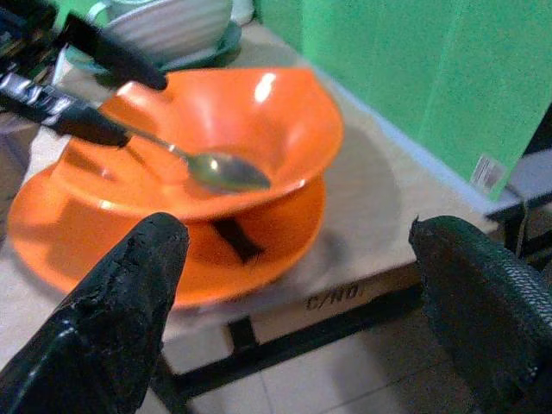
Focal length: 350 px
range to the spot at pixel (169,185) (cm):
25.7
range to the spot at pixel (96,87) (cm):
41.4
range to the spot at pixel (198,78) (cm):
28.6
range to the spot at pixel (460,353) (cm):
7.7
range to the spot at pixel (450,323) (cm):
8.1
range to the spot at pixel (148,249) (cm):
7.6
